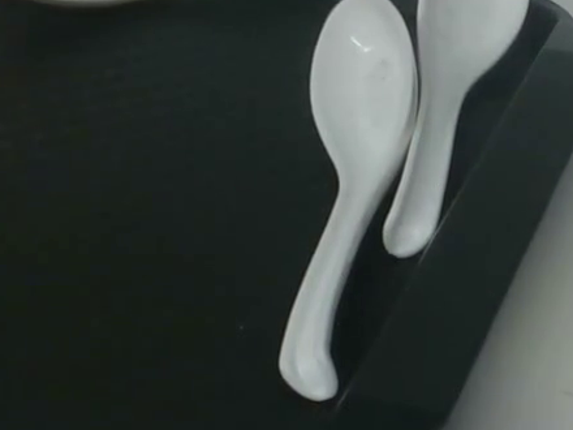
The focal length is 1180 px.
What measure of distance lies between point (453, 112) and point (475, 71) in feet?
0.110

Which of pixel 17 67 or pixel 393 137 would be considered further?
pixel 17 67

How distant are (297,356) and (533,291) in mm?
82

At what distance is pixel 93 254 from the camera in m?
0.372

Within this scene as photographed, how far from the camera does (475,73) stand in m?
0.416

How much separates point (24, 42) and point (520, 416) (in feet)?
0.844

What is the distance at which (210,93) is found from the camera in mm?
439

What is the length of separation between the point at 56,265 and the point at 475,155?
0.430 ft

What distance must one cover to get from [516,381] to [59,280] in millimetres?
138

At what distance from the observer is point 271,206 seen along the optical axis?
384 mm

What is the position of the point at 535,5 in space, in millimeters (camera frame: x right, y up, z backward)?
(94, 80, -449)

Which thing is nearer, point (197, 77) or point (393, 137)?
point (393, 137)

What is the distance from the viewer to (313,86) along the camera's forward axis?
405 millimetres

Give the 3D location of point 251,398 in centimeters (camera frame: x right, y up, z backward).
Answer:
(-0.9, -4.9, -31.9)

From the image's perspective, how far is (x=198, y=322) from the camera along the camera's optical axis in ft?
1.129

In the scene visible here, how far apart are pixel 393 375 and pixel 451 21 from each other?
0.186m

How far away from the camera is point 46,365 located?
0.336m

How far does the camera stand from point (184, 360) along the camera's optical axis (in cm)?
33.3

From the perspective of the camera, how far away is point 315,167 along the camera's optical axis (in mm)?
399

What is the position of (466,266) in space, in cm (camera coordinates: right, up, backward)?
(4.7, -1.3, -31.1)
